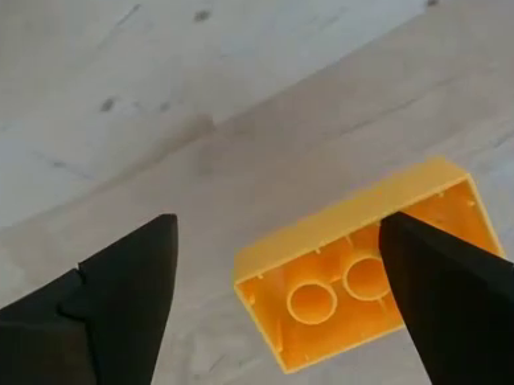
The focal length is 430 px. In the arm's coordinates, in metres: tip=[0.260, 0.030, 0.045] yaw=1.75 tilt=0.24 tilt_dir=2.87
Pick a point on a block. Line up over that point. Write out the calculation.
Block: at (373, 266)
Where the gripper would land: (249, 181)
Error right in the image ≈ 0.025 m
Error up in the image ≈ -0.011 m
Image right, in the arm's axes = (cos(yaw), sin(yaw)) = (cos(1.75), sin(1.75)) = (-0.178, 0.984)
Image up, in the arm's axes = (-sin(yaw), cos(yaw)) = (-0.984, -0.178)
Move = error right × image right + error up × image up = 0.025 × (-0.178, 0.984) + (-0.011) × (-0.984, -0.178) = (0.006, 0.027) m
New position = tip + move = (0.260, 0.030) + (0.006, 0.027) = (0.266, 0.057) m
Distance to move = √(0.006² + 0.027²) = 0.028 m
Lined up before the move (within 0.02 m)? 0.028 ≥ 0.02, so no
